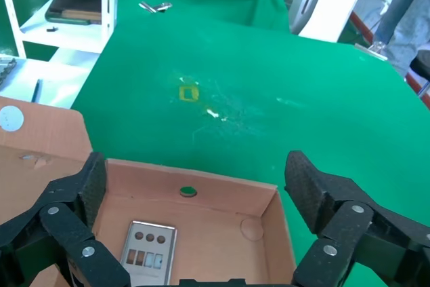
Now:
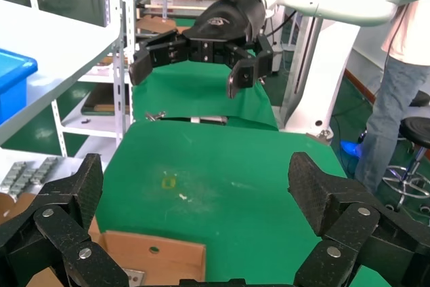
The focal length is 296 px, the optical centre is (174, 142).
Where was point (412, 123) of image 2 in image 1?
[424, 57]
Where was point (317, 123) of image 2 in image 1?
hidden
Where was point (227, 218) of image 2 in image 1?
[281, 146]
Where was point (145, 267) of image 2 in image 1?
[173, 219]
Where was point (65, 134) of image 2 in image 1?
[25, 42]
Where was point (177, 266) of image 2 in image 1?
[223, 217]
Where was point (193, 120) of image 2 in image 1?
hidden
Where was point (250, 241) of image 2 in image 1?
hidden
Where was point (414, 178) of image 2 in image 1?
hidden
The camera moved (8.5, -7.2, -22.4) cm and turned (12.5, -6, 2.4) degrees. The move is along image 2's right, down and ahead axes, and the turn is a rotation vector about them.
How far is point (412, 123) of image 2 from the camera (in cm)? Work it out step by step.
Same point in image 1: (424, 57)
Lens distortion: small
Without the rotation = (424, 57) rotated by (-12.5, 6, -2.4) degrees = (467, 107)
Shift in x = 467 - 412 = 55 px
Pixels from centre = 467 - 174 = 293 px
Depth = (focal length * move right - pixels from centre * move ahead) / shift = (296 * 8.5 - 293 * (-22.4)) / 55 = (2516 - (-6563.2)) / 55 = 9079.2 / 55 = 165.1 cm
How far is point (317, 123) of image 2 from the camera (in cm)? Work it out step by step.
Same point in image 1: hidden, so can't triangulate
Estimated depth ≈ 188.2 cm
